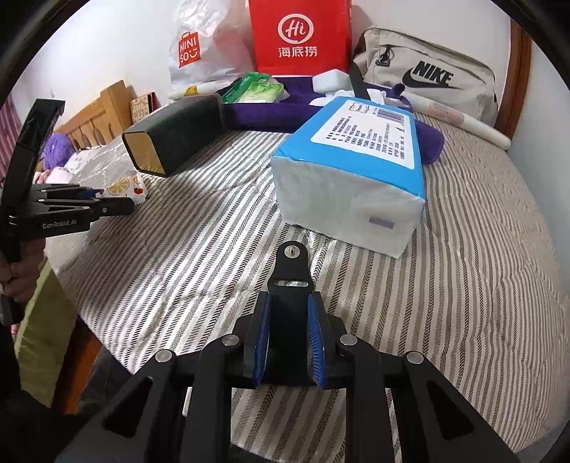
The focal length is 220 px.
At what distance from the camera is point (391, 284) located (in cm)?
13.0

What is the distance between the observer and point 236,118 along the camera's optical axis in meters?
0.260

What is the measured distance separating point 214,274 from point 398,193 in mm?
122

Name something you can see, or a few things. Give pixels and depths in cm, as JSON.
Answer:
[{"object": "blue tissue pack", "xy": [356, 171], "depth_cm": 10.4}]

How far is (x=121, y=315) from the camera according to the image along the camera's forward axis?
0.121m

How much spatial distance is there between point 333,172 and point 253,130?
21.5cm

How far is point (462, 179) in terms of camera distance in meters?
0.201

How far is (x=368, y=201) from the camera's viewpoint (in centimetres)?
11.2

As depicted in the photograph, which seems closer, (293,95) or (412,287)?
(412,287)

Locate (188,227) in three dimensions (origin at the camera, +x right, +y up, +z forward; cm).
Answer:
(-8.4, 1.3, 16.8)

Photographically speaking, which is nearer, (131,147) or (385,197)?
(385,197)

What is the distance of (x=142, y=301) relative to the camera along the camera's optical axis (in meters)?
0.129

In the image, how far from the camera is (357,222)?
12.8 centimetres

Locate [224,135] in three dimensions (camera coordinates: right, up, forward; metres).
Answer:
(-0.091, 0.149, 0.270)

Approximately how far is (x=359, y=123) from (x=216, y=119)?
196 millimetres

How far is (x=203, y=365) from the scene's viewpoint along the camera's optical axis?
0.200 ft

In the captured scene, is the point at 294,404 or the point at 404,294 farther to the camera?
the point at 404,294

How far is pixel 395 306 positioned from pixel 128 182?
0.929ft
